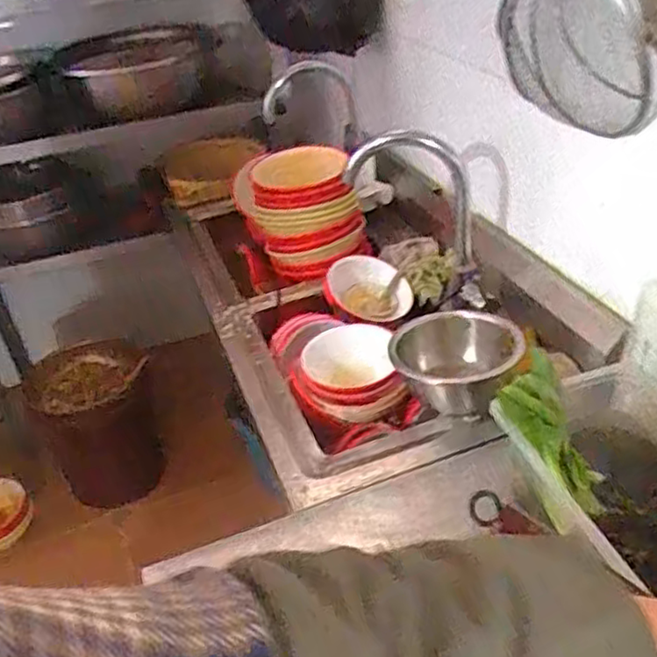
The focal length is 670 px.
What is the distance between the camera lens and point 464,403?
38.73 inches

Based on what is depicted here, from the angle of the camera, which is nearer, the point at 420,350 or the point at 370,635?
the point at 370,635

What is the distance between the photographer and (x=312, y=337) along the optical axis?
3.901 feet

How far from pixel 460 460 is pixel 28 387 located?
134.0 centimetres

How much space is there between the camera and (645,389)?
32.52 inches

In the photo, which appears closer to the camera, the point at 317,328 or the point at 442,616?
the point at 442,616

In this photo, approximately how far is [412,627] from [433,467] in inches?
23.67

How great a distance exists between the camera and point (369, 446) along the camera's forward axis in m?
0.968

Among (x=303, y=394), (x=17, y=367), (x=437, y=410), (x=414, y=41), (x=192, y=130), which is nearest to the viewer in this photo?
(x=437, y=410)

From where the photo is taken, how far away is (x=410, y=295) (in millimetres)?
1269

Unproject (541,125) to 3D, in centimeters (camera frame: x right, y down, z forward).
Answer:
(33.5, -31.9, 105.2)

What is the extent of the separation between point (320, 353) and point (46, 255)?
108.0cm

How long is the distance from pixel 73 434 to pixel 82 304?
2.698 ft

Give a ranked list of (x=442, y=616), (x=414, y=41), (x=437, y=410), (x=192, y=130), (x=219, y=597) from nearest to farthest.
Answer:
(x=219, y=597) < (x=442, y=616) < (x=437, y=410) < (x=414, y=41) < (x=192, y=130)

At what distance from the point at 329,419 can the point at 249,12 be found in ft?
3.699

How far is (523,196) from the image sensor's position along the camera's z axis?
1.149 metres

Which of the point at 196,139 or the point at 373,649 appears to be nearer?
the point at 373,649

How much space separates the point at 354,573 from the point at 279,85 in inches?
50.12

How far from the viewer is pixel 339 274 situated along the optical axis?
133.7 cm

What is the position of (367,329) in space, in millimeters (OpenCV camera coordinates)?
(65, 1, 1136)

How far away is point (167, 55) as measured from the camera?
6.019 ft

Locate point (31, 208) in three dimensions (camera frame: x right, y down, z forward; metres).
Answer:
(-0.772, -0.312, 1.749)

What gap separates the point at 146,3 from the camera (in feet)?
5.899
